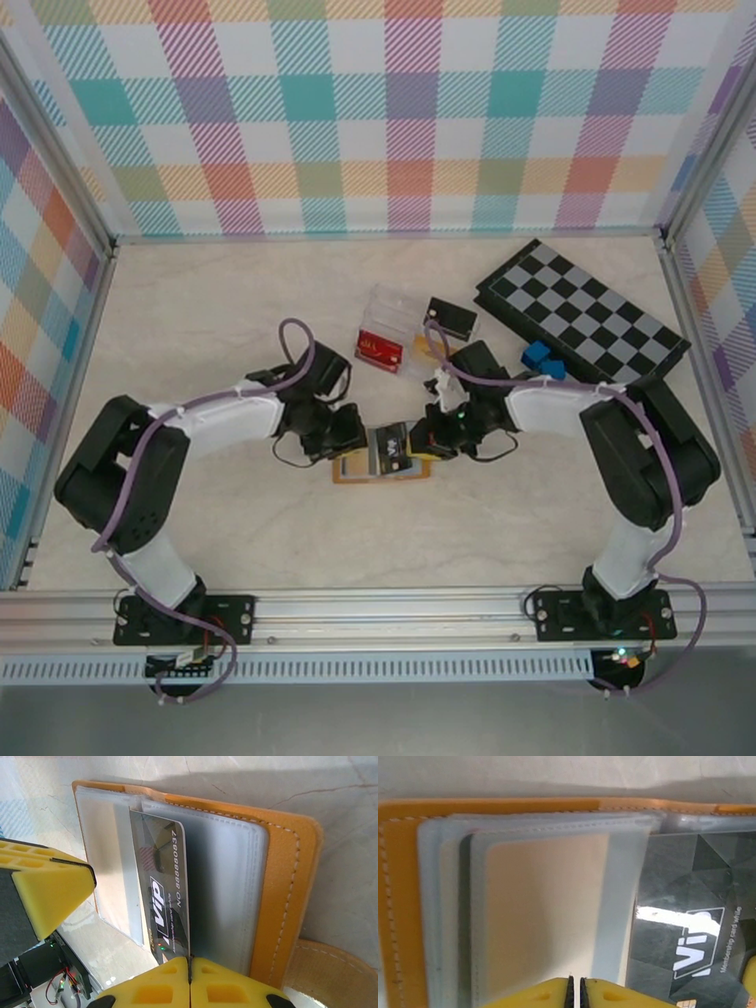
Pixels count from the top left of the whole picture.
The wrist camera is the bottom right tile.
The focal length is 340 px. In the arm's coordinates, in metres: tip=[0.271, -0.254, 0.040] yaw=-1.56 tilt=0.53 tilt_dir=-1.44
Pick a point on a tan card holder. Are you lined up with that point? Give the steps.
Tan card holder: at (391, 918)
Going straight down, the gripper lands at: (560, 974)
Error right in the image ≈ -0.040 m
Error up in the image ≈ 0.026 m
Image right, in the arm's axes = (cos(yaw), sin(yaw)) = (cos(-1.56), sin(-1.56)) = (0.011, -1.000)
Image up, in the arm's axes = (-sin(yaw), cos(yaw)) = (1.000, 0.011)
Move = error right × image right + error up × image up = -0.040 × (0.011, -1.000) + 0.026 × (1.000, 0.011) = (0.026, 0.040) m
New position = tip + move = (0.271, -0.254) + (0.026, 0.040) = (0.297, -0.214) m
Distance to move = √(0.026² + 0.040²) = 0.048 m
Lined up (within 0.02 m)? 0.048 ≥ 0.02, so no
